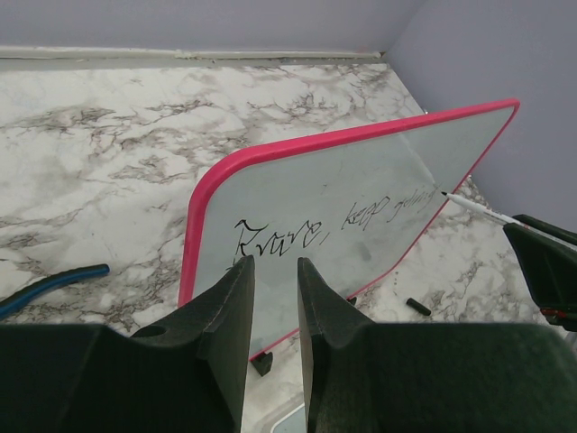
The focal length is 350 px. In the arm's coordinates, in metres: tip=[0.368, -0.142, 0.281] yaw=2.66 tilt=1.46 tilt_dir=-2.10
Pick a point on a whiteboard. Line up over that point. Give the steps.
Whiteboard: pixel (341, 198)
Going straight down, the gripper lands at: (169, 370)
Gap right in the image ≈ 0.057 m
Gap up in the image ≈ 0.073 m
Image right, in the arm's axes = (cos(yaw), sin(yaw)) = (cos(2.66), sin(2.66)) = (-0.886, 0.463)
Image up, in the arm's axes = (-sin(yaw), cos(yaw)) = (-0.463, -0.886)
Move = gap right · image right + gap up · image up = 0.057 · (-0.886, 0.463) + 0.073 · (-0.463, -0.886) = (-0.084, -0.038) m
New position = tip + move = (0.368, -0.142) + (-0.084, -0.038) = (0.284, -0.180) m
Length of the move = √((-0.084)² + (-0.038)²) = 0.092 m
Lined up to begin with (within 0.02 m)? 0.092 ≥ 0.02, so no
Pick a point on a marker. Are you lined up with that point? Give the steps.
Marker: pixel (499, 218)
Going straight down, the gripper lands at: (169, 370)
Gap right in the image ≈ 0.248 m
Gap up in the image ≈ 0.119 m
Image right, in the arm's axes = (cos(yaw), sin(yaw)) = (cos(2.66), sin(2.66)) = (-0.886, 0.463)
Image up, in the arm's axes = (-sin(yaw), cos(yaw)) = (-0.463, -0.886)
Move = gap right · image right + gap up · image up = 0.248 · (-0.886, 0.463) + 0.119 · (-0.463, -0.886) = (-0.275, 0.009) m
New position = tip + move = (0.368, -0.142) + (-0.275, 0.009) = (0.093, -0.133) m
Length of the move = √((-0.275)² + 0.009²) = 0.275 m
Lined up (within 0.02 m)? 0.275 ≥ 0.02, so no
